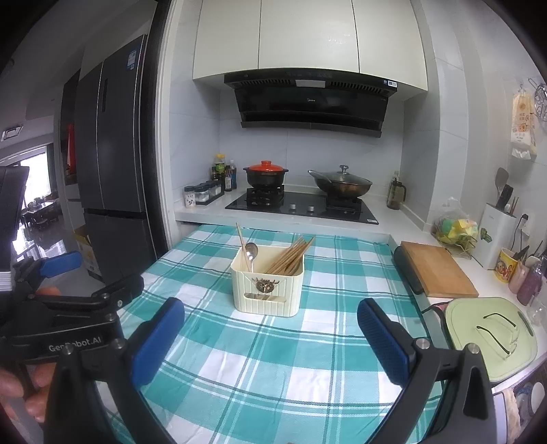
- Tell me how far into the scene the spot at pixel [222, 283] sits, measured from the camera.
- Roughly 58.9 centimetres.
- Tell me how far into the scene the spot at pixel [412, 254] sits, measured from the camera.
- Roughly 58.4 centimetres.
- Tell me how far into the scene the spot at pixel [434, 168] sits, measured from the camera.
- Roughly 71.5 centimetres.
